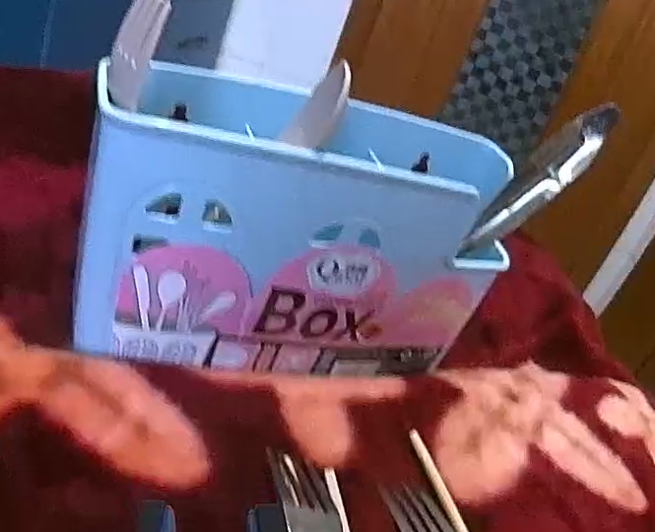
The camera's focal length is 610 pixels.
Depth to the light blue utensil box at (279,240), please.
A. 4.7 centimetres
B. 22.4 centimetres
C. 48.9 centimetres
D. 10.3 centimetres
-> B
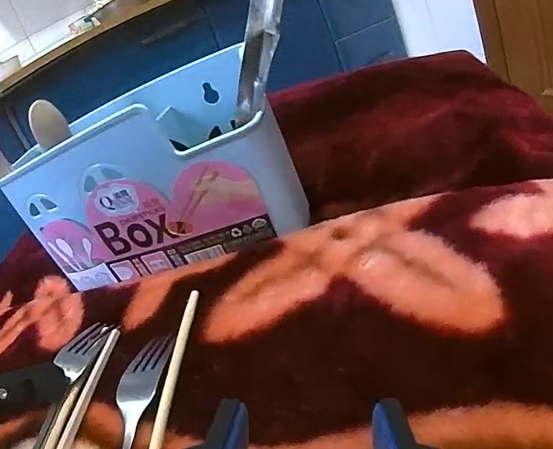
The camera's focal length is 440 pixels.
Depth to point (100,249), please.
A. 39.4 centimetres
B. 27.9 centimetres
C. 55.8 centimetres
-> B
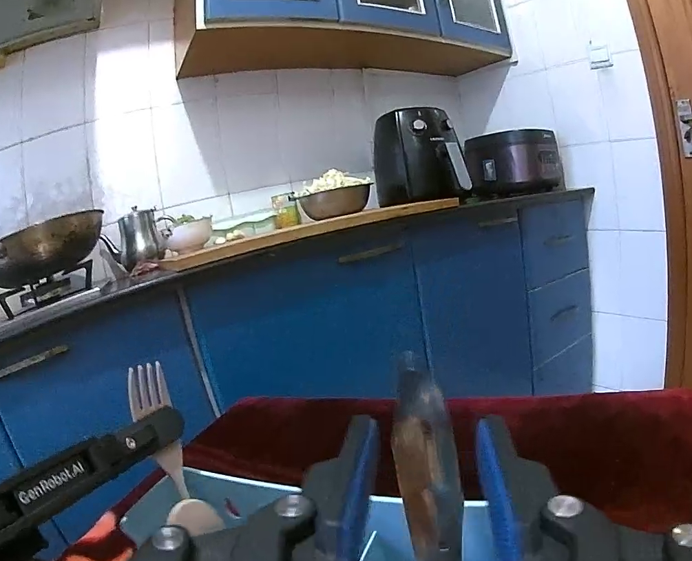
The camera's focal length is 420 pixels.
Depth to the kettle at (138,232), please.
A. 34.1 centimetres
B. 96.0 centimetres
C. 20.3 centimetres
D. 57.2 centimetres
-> B
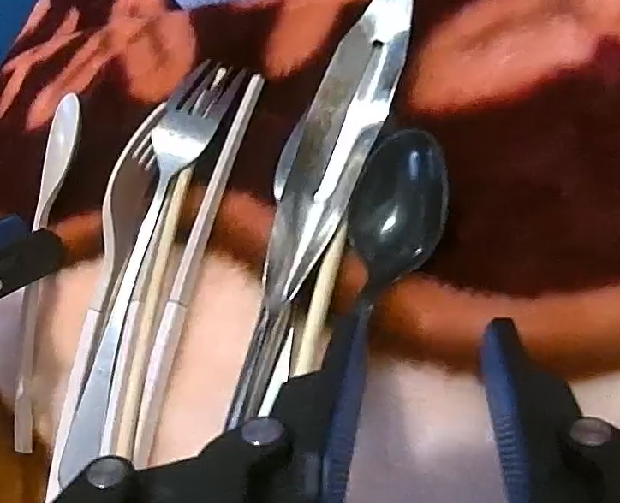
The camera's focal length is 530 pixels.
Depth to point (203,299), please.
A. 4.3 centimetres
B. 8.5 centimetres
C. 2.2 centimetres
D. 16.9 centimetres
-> D
